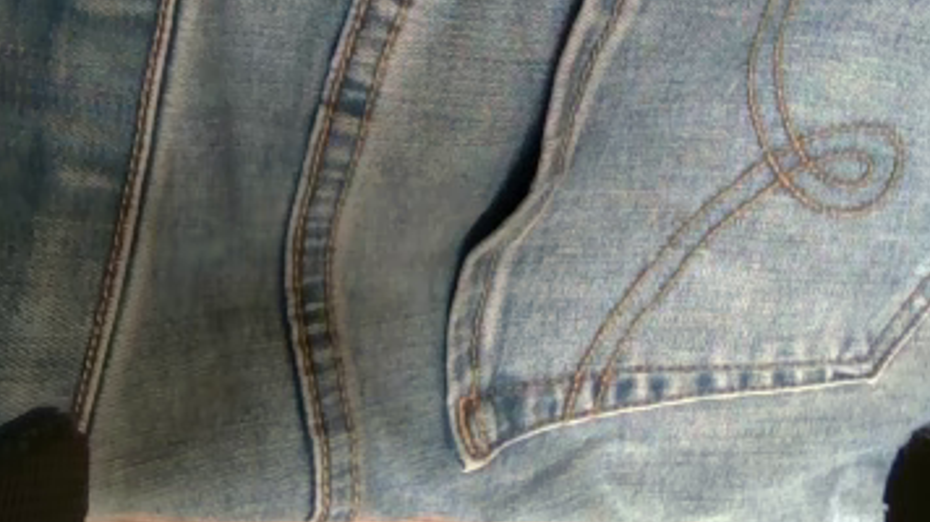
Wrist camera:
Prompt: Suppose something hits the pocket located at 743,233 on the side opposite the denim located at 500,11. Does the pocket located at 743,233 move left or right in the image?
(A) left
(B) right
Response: A

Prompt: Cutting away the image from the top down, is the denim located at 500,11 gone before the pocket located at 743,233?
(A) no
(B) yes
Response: B

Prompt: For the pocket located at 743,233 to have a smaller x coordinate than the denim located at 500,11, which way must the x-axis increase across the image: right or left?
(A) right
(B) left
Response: B

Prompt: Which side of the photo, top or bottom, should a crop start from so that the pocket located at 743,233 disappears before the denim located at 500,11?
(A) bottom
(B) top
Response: A

